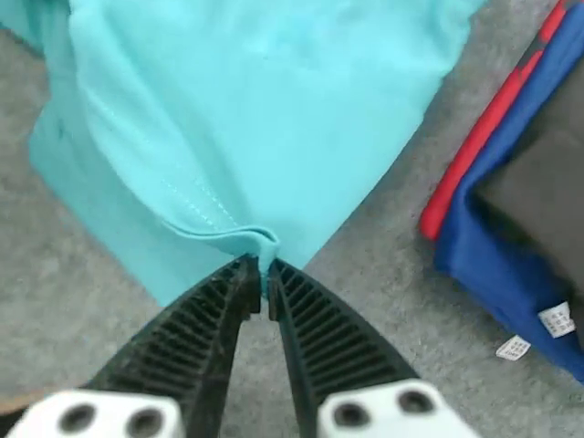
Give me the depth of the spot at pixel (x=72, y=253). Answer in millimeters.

That's 199 mm.

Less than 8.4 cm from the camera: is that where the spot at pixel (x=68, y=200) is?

no

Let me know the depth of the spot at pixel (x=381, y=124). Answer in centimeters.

Somewhere near 17.6 cm.

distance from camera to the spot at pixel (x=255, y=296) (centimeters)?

About 12.9 cm from the camera.

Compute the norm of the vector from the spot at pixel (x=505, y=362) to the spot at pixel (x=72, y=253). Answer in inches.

Approximately 9.6 in.

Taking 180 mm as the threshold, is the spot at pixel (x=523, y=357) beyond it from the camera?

yes

